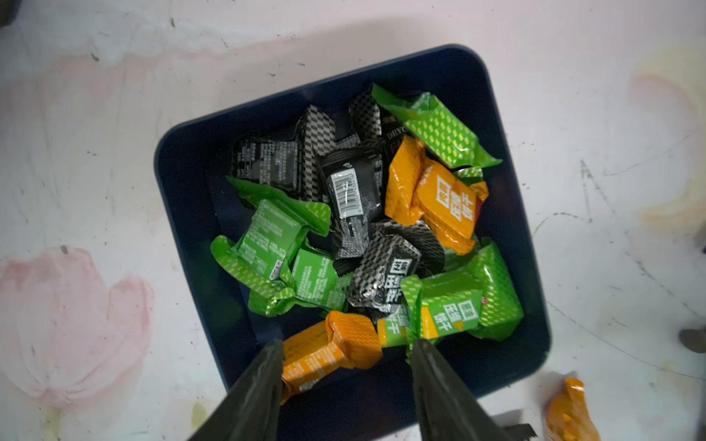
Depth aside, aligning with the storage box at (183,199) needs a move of 0.094 m left and 0.032 m up.
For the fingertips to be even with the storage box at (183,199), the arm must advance 0.067 m.
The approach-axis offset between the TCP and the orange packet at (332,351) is 0.043 m.
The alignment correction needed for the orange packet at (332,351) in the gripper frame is 0.010 m left and 0.058 m down.
